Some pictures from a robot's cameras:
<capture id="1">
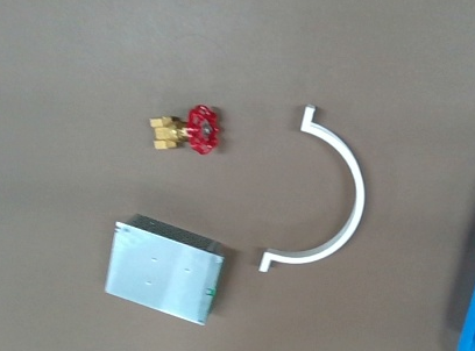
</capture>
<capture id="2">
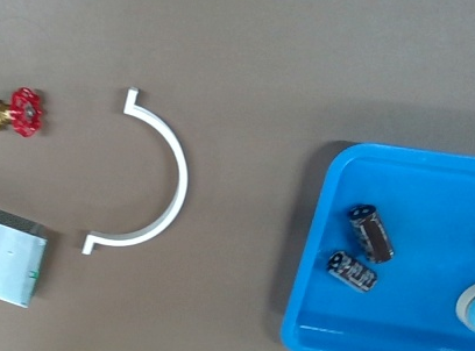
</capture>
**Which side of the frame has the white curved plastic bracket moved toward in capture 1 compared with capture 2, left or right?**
right

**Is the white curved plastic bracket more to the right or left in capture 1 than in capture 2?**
right

